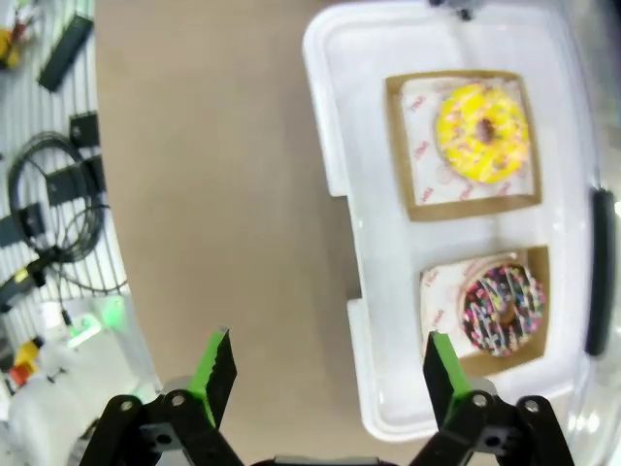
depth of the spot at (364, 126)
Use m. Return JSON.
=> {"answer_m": 0.312}
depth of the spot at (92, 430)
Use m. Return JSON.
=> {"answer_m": 0.384}
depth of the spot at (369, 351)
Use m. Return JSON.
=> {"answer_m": 0.333}
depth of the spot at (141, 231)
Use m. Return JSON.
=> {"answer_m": 0.349}
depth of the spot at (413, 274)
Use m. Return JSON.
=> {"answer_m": 0.334}
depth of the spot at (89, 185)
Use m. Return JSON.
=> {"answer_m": 0.469}
